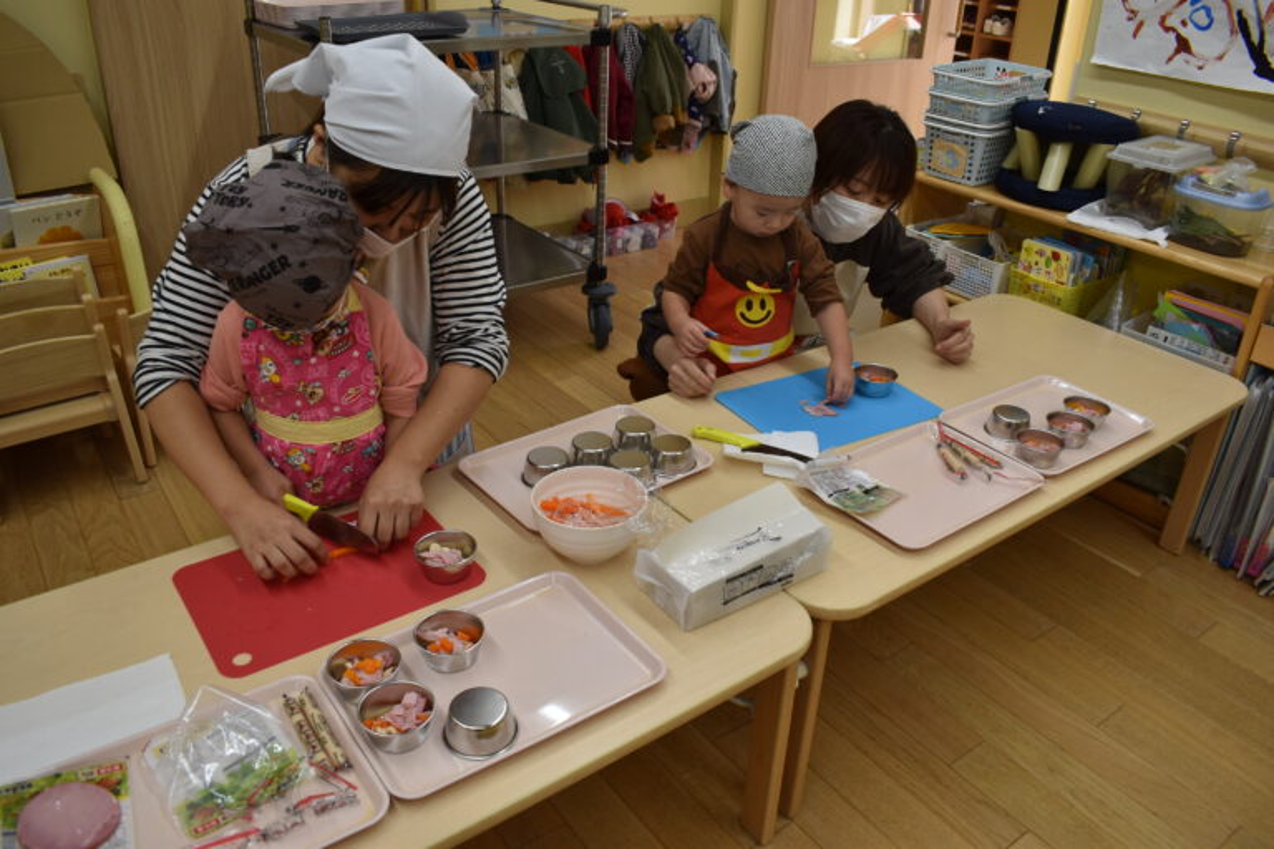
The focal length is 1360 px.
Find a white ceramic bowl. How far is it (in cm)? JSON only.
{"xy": [604, 493], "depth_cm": 191.2}
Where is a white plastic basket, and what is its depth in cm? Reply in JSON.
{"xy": [991, 78], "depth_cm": 316.2}
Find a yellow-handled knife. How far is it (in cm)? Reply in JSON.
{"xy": [745, 443], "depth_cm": 208.3}
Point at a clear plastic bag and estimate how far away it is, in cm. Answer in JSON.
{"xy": [224, 761], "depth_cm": 149.3}
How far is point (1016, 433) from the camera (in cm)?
217.8
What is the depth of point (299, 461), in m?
1.867
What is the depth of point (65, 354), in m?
2.871
